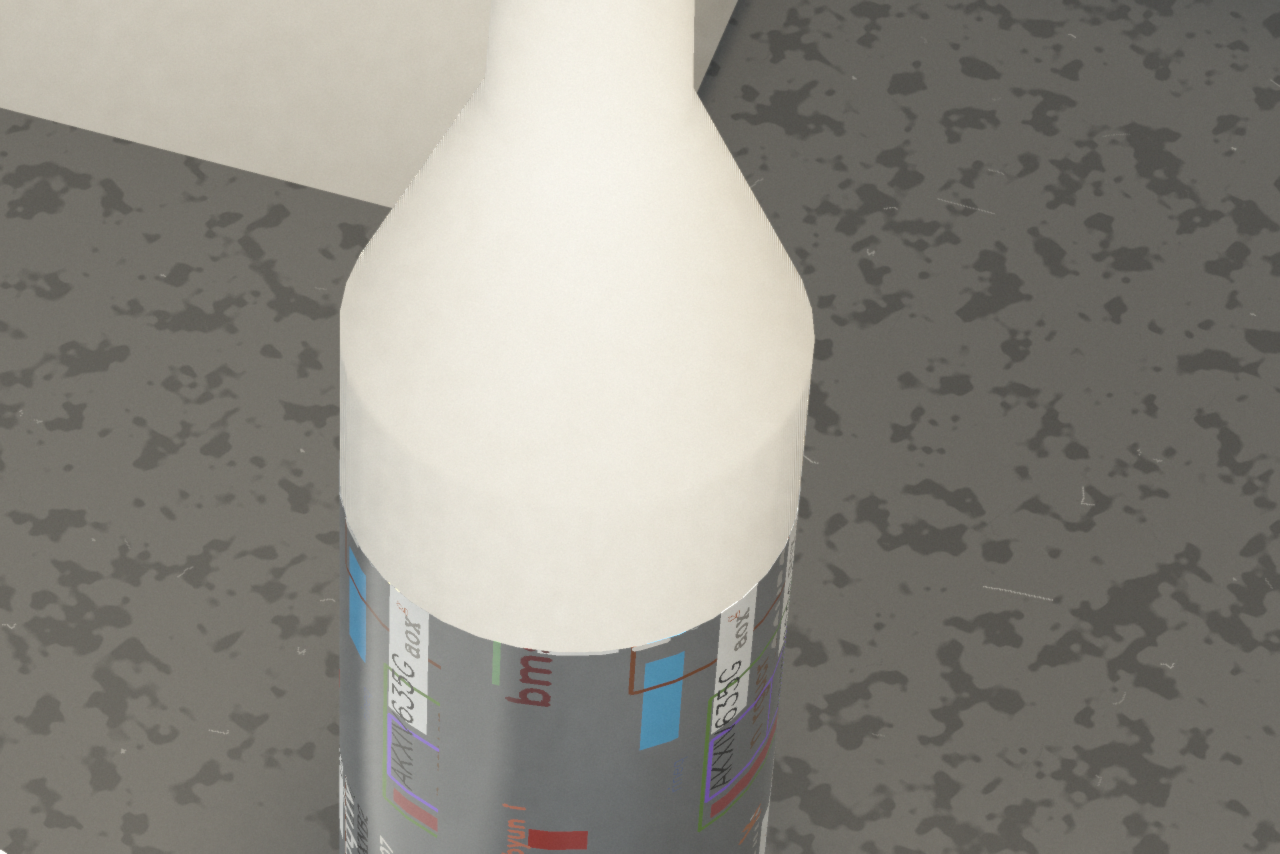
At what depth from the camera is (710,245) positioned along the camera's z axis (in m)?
0.811

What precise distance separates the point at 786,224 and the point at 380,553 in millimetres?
287

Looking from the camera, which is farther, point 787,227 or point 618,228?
point 787,227

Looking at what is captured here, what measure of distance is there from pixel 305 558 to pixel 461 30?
0.113m

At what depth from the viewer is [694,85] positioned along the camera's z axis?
111.5 cm

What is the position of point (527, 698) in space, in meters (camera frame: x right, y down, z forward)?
(-0.018, 0.044, 0.854)

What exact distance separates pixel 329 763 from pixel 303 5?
165mm

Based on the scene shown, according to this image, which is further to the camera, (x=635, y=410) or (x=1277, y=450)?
(x=1277, y=450)

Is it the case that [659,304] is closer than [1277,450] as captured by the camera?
Yes

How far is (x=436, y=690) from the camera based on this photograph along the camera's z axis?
862 mm

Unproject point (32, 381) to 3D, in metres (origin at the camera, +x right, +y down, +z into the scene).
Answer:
(-0.124, -0.009, 1.081)

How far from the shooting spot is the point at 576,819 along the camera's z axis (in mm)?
878

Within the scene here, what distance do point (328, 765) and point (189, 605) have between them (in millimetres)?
49

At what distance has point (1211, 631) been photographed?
1050 millimetres

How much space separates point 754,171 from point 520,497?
32.2cm

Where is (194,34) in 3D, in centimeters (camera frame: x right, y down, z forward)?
(-9.3, -8.2, 109.9)

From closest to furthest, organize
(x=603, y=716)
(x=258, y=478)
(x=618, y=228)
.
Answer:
(x=618, y=228) < (x=603, y=716) < (x=258, y=478)

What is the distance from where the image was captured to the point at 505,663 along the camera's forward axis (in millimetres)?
849

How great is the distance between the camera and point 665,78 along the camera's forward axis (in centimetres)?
78.8

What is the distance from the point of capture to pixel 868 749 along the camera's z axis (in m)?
1.026

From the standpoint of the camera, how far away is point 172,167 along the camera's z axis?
112.4 centimetres

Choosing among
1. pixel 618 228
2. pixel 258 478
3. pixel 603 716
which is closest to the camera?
pixel 618 228

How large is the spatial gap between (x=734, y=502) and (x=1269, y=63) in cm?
36.1
